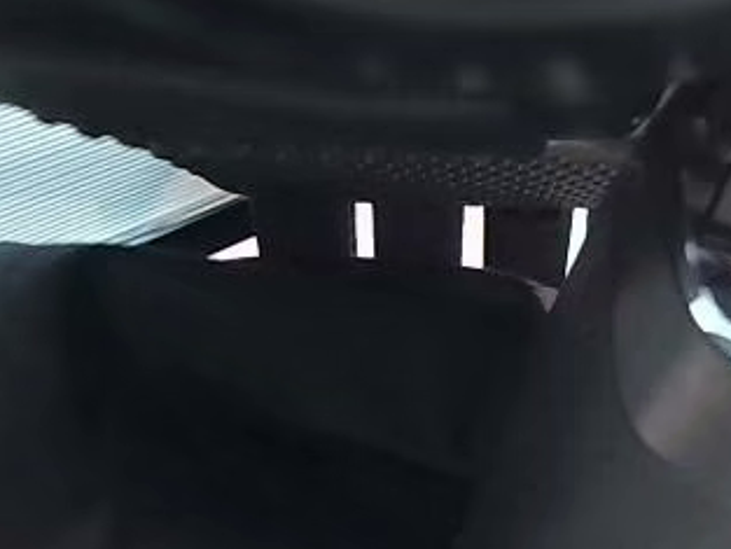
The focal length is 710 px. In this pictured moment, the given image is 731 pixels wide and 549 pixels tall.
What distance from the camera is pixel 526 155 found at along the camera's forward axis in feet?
0.26

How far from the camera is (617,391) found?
0.187 ft

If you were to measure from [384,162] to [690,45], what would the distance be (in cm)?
4.5

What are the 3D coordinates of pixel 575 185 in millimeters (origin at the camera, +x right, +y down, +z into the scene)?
(27, -12, 90)

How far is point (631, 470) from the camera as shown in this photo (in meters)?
0.06

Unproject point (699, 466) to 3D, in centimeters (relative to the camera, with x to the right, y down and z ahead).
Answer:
(2.7, 1.6, 5.4)

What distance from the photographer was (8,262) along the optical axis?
145 mm

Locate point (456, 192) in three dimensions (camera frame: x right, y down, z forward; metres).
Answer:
(0.012, -0.011, 0.097)

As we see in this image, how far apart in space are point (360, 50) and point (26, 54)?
1.04 inches

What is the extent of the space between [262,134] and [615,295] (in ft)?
0.12

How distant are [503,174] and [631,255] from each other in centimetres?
3.4

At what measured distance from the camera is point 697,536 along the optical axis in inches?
2.22

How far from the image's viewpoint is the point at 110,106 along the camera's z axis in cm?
6.9

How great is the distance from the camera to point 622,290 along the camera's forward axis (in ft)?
0.19

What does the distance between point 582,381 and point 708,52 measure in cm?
2.9

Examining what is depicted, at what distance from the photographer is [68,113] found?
0.230 feet

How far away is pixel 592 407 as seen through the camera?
60 millimetres

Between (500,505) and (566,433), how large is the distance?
0.01m
